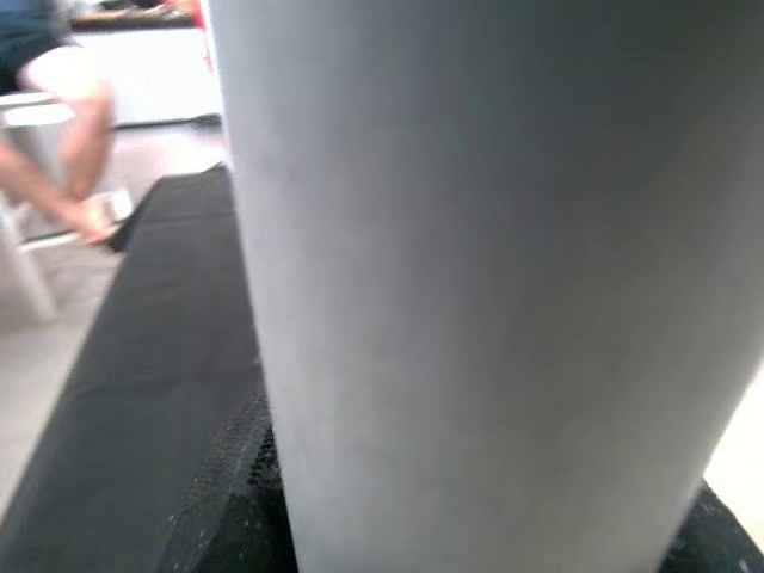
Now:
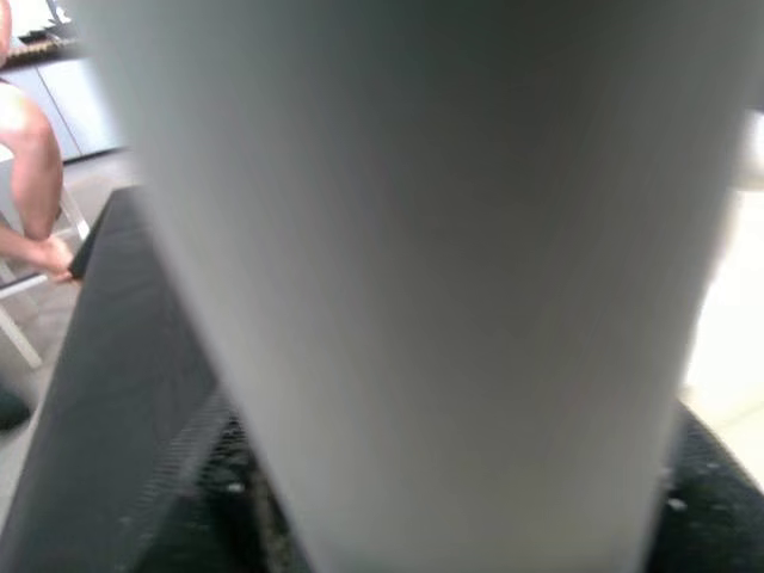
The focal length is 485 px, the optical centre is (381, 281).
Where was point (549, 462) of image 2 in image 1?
out of view
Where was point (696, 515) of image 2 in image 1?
on the gripper
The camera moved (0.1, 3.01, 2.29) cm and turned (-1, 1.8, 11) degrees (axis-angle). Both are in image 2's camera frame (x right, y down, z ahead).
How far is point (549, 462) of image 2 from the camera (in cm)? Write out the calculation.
Match in image 1: out of view, so can't triangulate
Estimated depth ≈ 5.8 cm
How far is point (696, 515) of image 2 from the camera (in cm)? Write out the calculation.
Match in image 1: it moves with the camera, so can't triangulate
Estimated depth ≈ 6.1 cm
